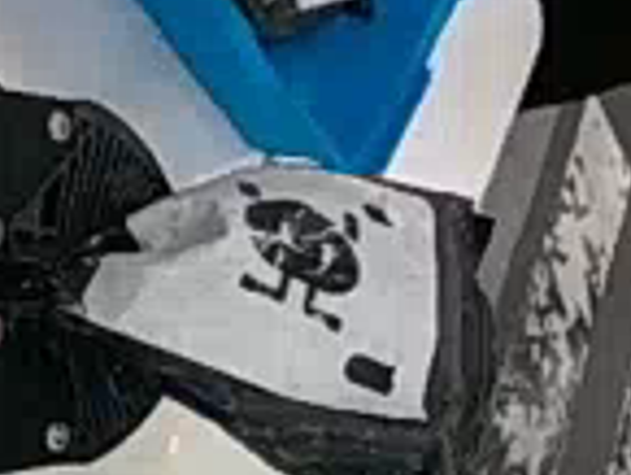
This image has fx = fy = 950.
Question: Distance from camera: which is greater, pixel (237, 124) or pixel (580, 398)?
[A] pixel (580, 398)
[B] pixel (237, 124)
Answer: A

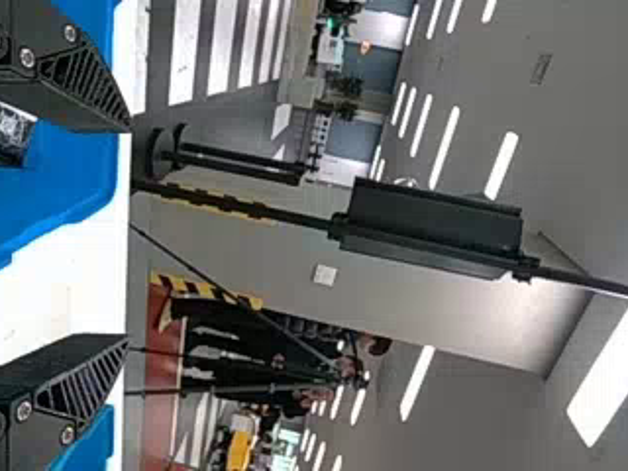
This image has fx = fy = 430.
Question: Distance from camera: which is greater, pixel (575, 250) or pixel (59, 244)?
[A] pixel (575, 250)
[B] pixel (59, 244)
Answer: A

